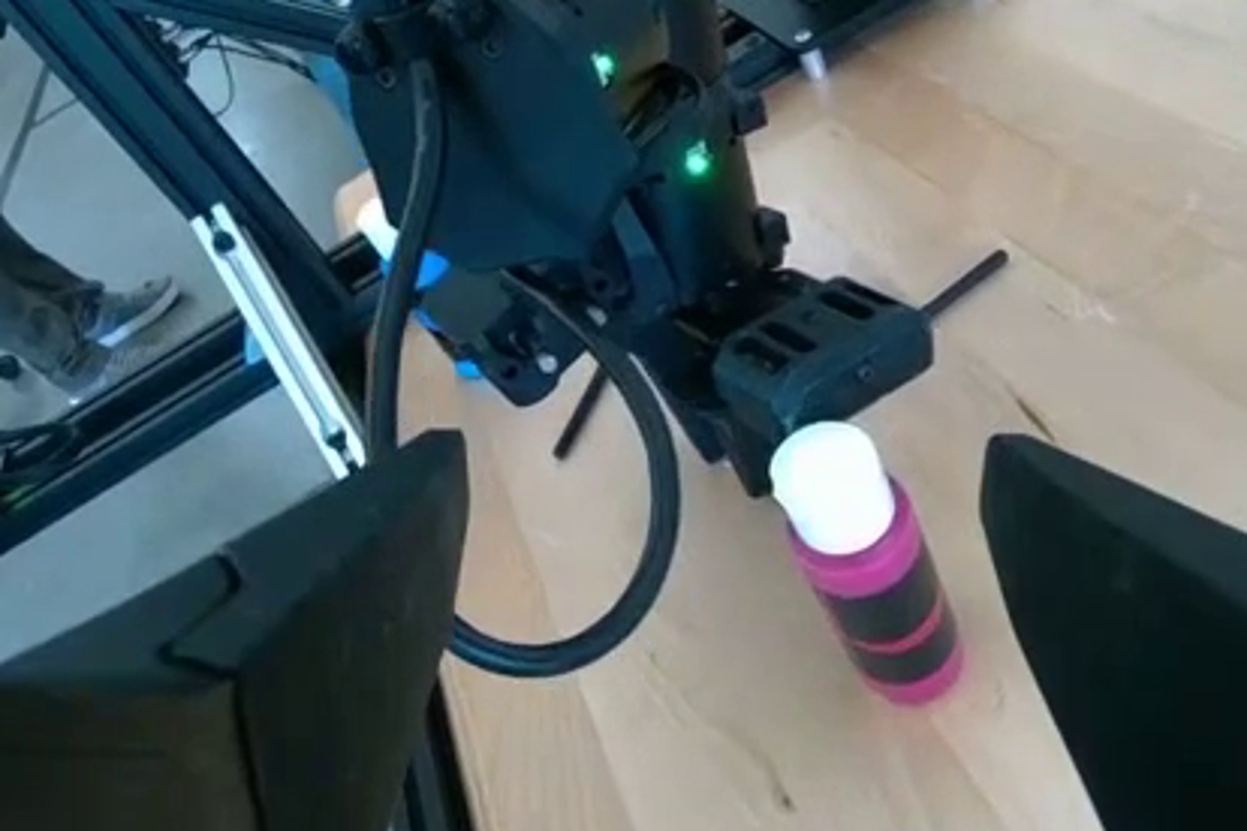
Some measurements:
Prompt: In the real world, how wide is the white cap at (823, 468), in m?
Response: 0.026 m, roughly.

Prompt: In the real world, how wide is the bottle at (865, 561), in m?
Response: 0.030 m, roughly.

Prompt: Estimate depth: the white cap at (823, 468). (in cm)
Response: It's about 23.7 cm away.

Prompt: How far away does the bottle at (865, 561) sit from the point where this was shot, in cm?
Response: Approximately 24.7 cm.

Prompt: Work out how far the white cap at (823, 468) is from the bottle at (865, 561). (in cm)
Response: About 3.0 cm, straight-line.

